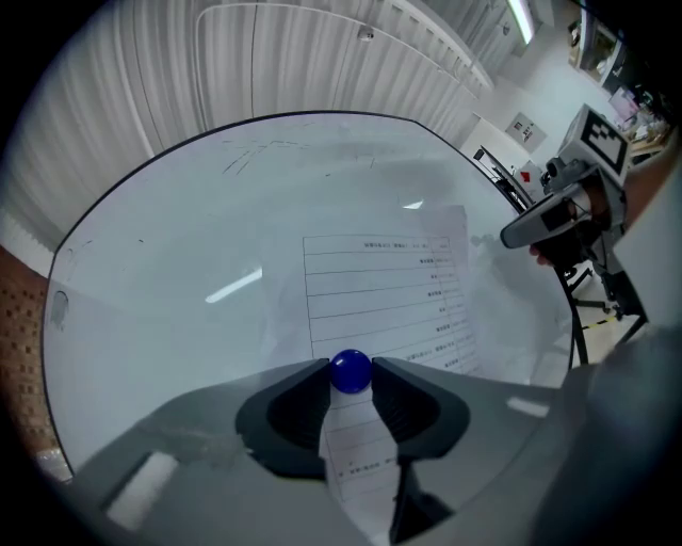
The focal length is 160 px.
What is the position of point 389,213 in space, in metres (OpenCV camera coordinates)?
(0.050, -0.066, 0.164)

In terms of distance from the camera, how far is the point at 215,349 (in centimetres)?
8.9

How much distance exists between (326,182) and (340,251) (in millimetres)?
90

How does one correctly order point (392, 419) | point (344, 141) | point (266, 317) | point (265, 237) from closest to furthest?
point (392, 419), point (266, 317), point (265, 237), point (344, 141)

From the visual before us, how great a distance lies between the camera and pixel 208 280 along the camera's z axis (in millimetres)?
104

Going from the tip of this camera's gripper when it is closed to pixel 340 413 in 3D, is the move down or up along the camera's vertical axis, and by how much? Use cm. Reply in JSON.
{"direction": "down", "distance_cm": 3.9}

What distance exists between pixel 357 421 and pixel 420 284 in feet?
0.397

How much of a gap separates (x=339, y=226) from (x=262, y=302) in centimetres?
9.2

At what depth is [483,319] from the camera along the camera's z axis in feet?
0.453

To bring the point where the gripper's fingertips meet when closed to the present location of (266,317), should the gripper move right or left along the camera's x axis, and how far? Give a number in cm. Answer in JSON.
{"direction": "left", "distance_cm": 6.1}

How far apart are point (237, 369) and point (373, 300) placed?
0.362 feet

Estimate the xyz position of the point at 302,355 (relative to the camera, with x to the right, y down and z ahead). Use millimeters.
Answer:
(-28, 54, 100)

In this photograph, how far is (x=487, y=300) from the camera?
0.149 meters

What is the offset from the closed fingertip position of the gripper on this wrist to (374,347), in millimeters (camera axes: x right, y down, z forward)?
(15, -1, 0)

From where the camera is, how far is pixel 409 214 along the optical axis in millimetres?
170

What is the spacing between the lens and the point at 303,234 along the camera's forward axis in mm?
134

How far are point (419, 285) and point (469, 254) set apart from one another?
0.100 meters

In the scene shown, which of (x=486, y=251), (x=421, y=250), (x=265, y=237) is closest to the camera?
(x=265, y=237)

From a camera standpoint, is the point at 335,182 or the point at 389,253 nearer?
the point at 389,253

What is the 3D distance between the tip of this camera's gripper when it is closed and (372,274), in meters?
0.060

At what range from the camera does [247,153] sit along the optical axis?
168 mm

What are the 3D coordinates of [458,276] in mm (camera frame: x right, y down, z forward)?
(124, 2, 151)

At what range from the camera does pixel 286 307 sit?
4.31 inches

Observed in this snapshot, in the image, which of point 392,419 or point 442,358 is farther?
point 442,358

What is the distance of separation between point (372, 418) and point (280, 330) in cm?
9.0

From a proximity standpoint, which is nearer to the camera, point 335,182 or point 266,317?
point 266,317

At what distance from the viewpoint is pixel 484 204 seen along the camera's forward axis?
0.243 metres
